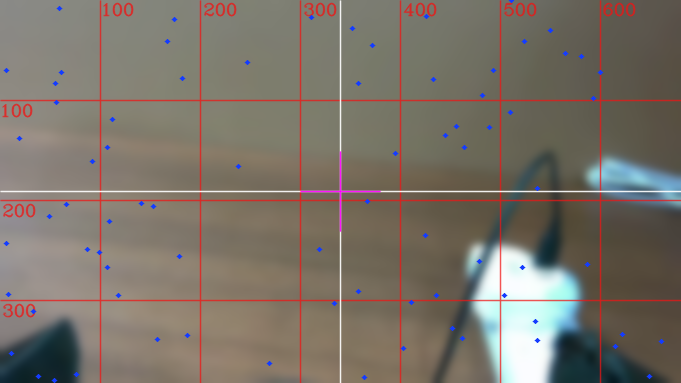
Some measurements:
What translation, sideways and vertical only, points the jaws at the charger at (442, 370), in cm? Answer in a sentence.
Lining the jaws up with the charger at (442, 370) requires a translation of 8.5 centimeters to the right and 19.0 centimeters down.
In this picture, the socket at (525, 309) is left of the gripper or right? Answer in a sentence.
To bring the tool in line with the socket at (525, 309), nudge it right.
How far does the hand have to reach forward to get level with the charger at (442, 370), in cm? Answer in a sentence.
The approach depth from the fingertips to the charger at (442, 370) is about 17.6 centimeters.
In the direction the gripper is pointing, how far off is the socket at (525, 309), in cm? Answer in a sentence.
The socket at (525, 309) lies ahead of the gripper tips, along the gripper axis, by 19.3 centimeters.
